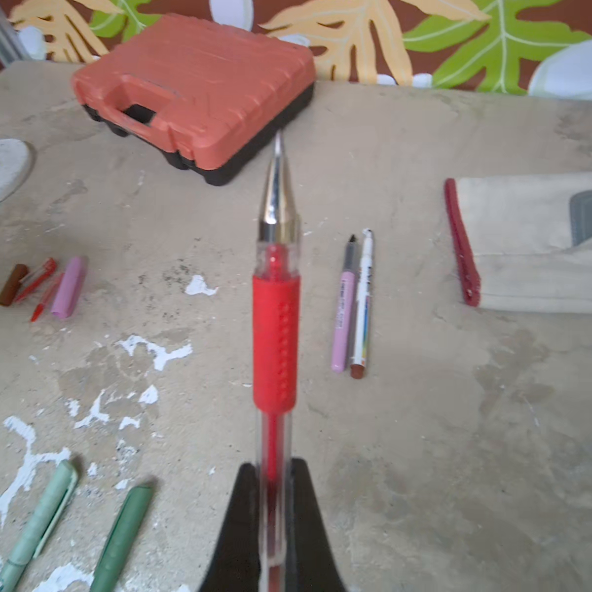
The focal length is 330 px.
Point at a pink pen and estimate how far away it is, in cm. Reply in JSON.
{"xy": [348, 278], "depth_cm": 27.7}
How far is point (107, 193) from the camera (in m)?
0.39
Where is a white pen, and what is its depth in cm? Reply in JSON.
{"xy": [361, 331], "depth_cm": 25.3}
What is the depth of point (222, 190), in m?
0.36
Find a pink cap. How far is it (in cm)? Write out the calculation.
Position in the image: (68, 292)
Edge pixels: (59, 317), (81, 256)
Apparent span = sqrt((81 - 59)**2 + (317 - 256)**2) = 65 px
Physical span ~ 5.8 cm
Depth = focal length * physical span / apparent span = 330 * 5.8 / 65 = 29.4 cm
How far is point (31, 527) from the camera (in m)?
0.22
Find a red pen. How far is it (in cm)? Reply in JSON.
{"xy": [276, 282], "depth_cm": 6.7}
